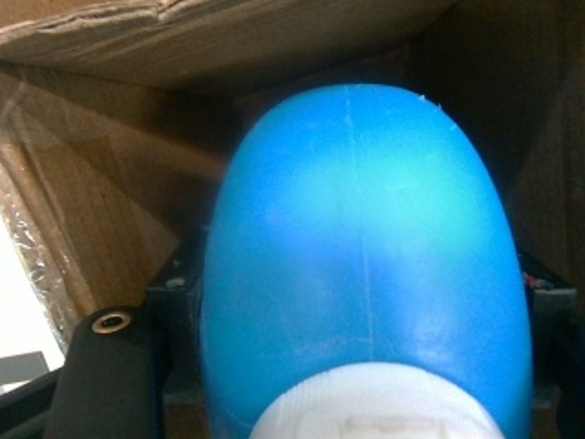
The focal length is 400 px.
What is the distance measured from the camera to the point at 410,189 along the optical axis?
2.70 inches

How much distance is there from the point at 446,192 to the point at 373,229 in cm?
1.6

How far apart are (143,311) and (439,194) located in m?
0.06

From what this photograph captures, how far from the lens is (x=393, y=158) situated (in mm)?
70

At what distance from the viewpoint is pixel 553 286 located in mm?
75

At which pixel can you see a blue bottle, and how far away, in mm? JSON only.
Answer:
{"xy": [366, 247], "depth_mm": 65}

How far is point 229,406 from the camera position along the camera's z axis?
0.07 meters

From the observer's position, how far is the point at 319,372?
0.203 feet

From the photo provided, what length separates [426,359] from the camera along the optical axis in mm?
61

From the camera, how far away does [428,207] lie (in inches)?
2.68

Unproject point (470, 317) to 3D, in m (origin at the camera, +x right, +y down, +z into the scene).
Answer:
(0.029, 0.016, 0.065)

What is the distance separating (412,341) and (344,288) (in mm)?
13

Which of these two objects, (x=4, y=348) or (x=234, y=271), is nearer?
(x=234, y=271)

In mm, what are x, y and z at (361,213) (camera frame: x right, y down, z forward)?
(12, -1, 67)

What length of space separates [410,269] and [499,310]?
1.8cm

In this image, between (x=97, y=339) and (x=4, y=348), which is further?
(x=4, y=348)

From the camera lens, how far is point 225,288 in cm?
7.2
